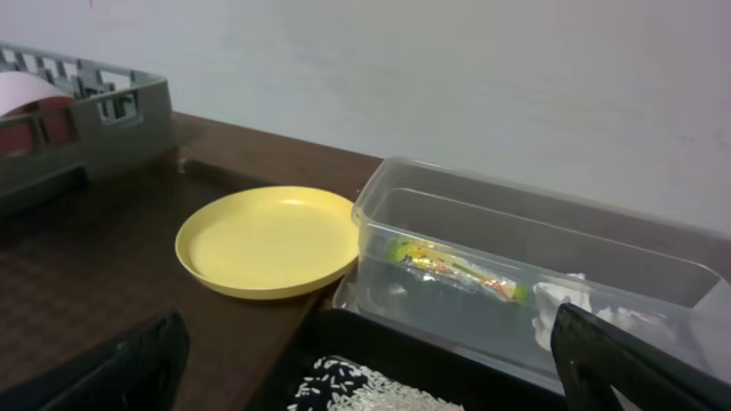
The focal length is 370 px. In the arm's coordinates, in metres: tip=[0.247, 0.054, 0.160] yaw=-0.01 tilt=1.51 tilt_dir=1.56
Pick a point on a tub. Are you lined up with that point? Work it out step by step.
Tub: at (458, 206)
Where the gripper would land if lowered vertically: below the image
Offset right in the image ≈ 0.103 m
Offset up in the image ≈ 0.261 m
Image right, in the arm's axes = (cos(yaw), sin(yaw)) = (cos(-0.01), sin(-0.01)) = (1.000, -0.010)
Image up, in the arm's axes = (-sin(yaw), cos(yaw)) = (0.010, 1.000)
Move = offset right × image right + offset up × image up = 0.103 × (1.000, -0.010) + 0.261 × (0.010, 1.000) = (0.106, 0.260) m
Goal = tip + move = (0.247, 0.054) + (0.106, 0.260) = (0.353, 0.314) m
Distance to move = √(0.106² + 0.260²) = 0.281 m
Lined up (within 0.02 m)? 0.281 ≥ 0.02, so no
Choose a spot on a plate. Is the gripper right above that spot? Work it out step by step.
Plate: at (274, 239)
Where the gripper would land if lowered vertically: below the image
Offset right in the image ≈ -0.081 m
Offset up in the image ≈ 0.261 m
Image right, in the arm's axes = (cos(yaw), sin(yaw)) = (cos(-0.01), sin(-0.01)) = (1.000, -0.010)
Image up, in the arm's axes = (-sin(yaw), cos(yaw)) = (0.010, 1.000)
Move = offset right × image right + offset up × image up = -0.081 × (1.000, -0.010) + 0.261 × (0.010, 1.000) = (-0.078, 0.262) m
Goal = tip + move = (0.247, 0.054) + (-0.078, 0.262) = (0.169, 0.316) m
Distance to move = √((-0.078)² + 0.262²) = 0.273 m
Lined up (within 0.02 m)? 0.273 ≥ 0.02, so no
